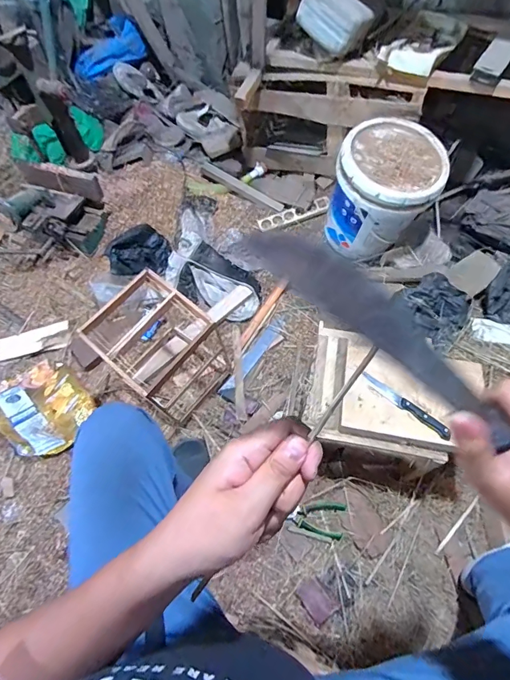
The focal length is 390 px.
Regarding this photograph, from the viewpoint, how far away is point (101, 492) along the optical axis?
1.866 feet

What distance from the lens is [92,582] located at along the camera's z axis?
0.29 meters

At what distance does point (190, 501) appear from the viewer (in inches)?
10.67

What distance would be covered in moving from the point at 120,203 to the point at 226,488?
1.27 meters

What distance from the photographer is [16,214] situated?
3.859 feet

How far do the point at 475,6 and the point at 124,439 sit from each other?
1.75 m

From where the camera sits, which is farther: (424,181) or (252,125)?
(252,125)

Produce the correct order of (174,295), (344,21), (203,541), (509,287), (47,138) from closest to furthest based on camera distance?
(203,541) < (174,295) < (344,21) < (509,287) < (47,138)

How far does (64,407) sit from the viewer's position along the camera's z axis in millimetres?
1096

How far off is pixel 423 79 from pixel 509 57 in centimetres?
20.8

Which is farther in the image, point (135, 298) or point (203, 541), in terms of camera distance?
point (135, 298)

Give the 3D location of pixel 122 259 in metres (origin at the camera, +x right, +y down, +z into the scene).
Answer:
(-0.398, -0.243, 1.179)

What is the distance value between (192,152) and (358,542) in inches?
60.62

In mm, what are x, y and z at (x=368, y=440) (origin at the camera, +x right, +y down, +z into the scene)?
(231, 205, 798)

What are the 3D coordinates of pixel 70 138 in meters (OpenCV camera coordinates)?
(-0.565, -0.616, 1.199)

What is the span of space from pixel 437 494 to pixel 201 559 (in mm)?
888

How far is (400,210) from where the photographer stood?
1078 millimetres

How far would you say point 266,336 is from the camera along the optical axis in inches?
47.54

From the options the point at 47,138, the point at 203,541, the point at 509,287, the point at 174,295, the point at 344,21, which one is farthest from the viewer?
the point at 47,138

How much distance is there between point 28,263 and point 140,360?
1.875 feet

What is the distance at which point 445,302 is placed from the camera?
3.998 ft

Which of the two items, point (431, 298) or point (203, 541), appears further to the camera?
point (431, 298)

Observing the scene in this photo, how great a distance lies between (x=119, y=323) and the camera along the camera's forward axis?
1223 millimetres
